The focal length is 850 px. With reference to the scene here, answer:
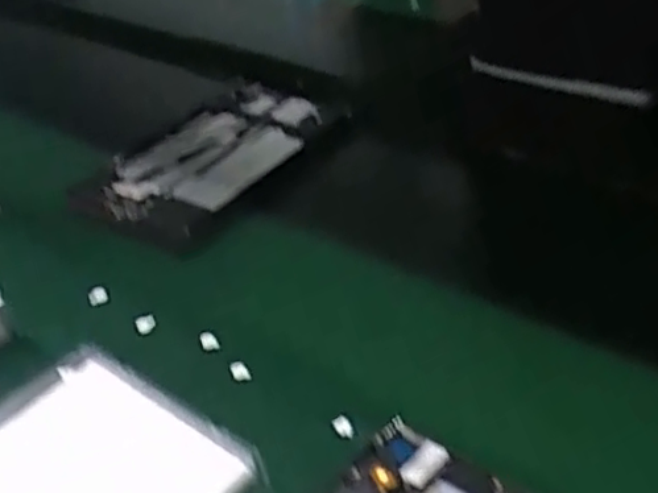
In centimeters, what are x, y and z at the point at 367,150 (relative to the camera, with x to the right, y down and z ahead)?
(3.4, -8.6, 76.2)

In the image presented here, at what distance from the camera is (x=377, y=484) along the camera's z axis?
0.382 metres

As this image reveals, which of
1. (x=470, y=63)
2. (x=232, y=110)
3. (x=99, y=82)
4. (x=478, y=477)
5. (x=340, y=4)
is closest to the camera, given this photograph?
(x=478, y=477)

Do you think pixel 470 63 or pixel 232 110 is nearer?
pixel 470 63

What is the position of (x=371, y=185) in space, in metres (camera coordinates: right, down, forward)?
(0.038, -0.055, 0.762)

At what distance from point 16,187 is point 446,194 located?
467mm

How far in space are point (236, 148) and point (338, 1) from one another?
620 millimetres

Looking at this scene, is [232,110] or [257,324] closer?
[257,324]

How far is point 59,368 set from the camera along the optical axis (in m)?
0.558

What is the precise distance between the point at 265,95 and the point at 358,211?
18.6cm

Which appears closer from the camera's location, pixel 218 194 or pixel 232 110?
pixel 218 194

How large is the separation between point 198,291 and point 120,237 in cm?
12.2

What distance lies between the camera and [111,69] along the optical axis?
1070mm

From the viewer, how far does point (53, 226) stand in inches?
28.50

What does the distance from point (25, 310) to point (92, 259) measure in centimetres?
7.0

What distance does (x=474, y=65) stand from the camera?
0.713 meters

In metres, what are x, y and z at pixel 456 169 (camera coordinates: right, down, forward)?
(0.112, -0.068, 0.748)

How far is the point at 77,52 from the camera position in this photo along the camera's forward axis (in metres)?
1.088

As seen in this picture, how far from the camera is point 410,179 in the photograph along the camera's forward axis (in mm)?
758

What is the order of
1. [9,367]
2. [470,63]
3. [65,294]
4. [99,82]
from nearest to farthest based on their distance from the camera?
[9,367] → [65,294] → [470,63] → [99,82]

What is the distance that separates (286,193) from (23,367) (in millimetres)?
279

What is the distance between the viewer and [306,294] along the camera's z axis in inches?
24.01

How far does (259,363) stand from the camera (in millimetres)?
590
